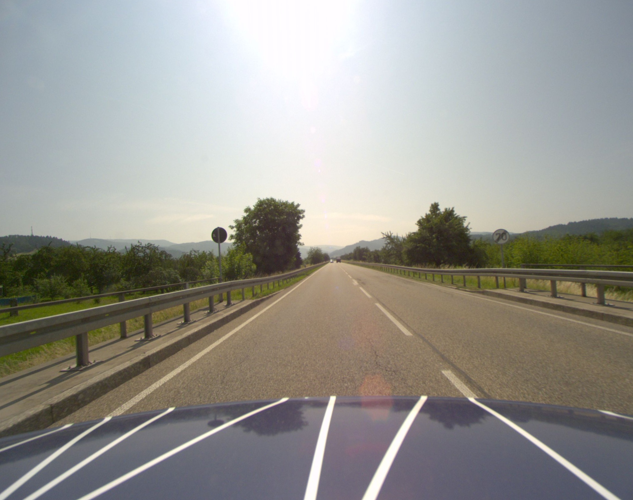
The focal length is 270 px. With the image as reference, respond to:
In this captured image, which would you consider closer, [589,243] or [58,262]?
[589,243]

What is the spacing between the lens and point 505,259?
40.5 metres

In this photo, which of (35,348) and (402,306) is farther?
(402,306)

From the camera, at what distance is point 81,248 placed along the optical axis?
56.9 m

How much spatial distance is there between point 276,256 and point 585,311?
1133 inches

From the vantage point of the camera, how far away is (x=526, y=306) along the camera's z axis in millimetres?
7469

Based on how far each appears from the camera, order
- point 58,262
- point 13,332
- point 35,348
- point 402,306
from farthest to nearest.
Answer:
point 58,262 > point 13,332 > point 402,306 > point 35,348

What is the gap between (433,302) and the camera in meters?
10.1

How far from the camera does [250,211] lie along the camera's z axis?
1296 inches

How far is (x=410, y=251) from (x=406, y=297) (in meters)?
17.6

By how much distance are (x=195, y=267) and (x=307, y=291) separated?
44593 mm

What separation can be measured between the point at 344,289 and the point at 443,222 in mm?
16366

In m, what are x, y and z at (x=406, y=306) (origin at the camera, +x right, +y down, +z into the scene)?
(3.34, 2.07, 9.62)

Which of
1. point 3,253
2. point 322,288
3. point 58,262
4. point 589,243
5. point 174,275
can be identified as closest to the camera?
point 322,288

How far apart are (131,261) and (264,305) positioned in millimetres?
50740

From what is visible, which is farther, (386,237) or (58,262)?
(58,262)

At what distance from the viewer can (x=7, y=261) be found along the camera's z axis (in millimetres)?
55715

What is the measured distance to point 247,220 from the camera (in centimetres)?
3118

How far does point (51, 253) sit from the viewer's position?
48.8 metres

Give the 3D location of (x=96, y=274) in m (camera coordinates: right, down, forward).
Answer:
(-38.79, 4.40, 50.28)

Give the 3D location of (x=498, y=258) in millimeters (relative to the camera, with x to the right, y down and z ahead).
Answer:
(31004, 1396, 43518)

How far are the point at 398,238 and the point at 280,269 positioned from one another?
1906 cm

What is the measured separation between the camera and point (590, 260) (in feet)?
107
